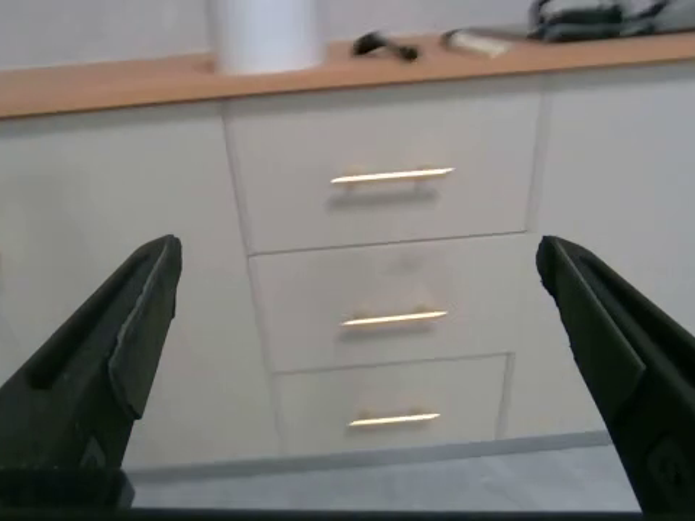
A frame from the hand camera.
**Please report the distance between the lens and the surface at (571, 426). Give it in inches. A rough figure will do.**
roughly 39 inches

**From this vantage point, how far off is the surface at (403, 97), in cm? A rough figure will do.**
roughly 59 centimeters

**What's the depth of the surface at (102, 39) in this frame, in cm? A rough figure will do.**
roughly 102 centimeters

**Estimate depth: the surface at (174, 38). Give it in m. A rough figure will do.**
roughly 1.03 meters

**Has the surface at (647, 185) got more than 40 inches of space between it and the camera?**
no

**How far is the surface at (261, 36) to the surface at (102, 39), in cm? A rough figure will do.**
roughly 69 centimeters

